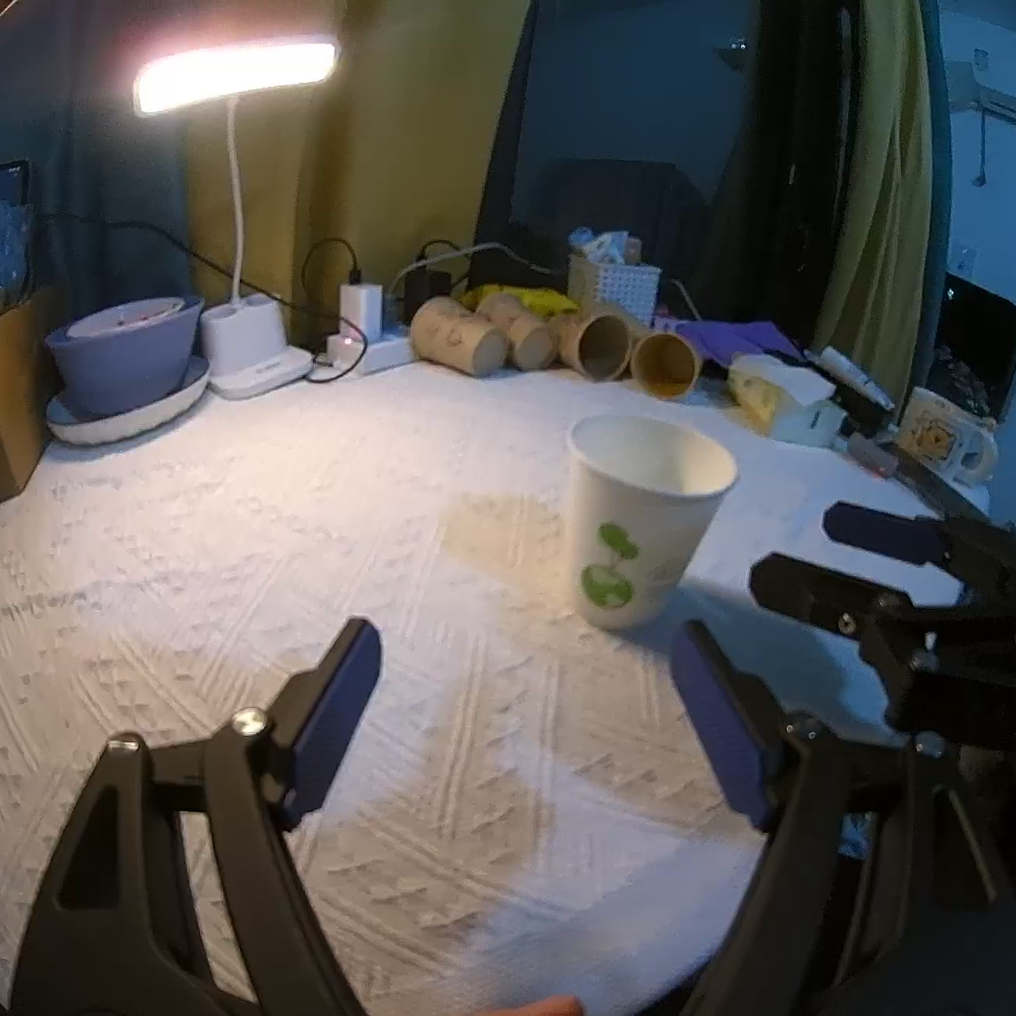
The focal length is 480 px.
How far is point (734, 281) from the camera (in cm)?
102.4
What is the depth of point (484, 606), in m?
0.216
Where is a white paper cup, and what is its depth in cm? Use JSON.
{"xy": [635, 538], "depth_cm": 17.6}
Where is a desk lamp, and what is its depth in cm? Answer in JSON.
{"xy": [249, 354], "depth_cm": 39.5}
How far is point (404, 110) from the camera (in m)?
0.360
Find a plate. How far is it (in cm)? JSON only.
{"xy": [123, 424], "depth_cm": 27.5}
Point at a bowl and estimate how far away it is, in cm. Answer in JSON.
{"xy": [123, 358], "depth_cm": 26.5}
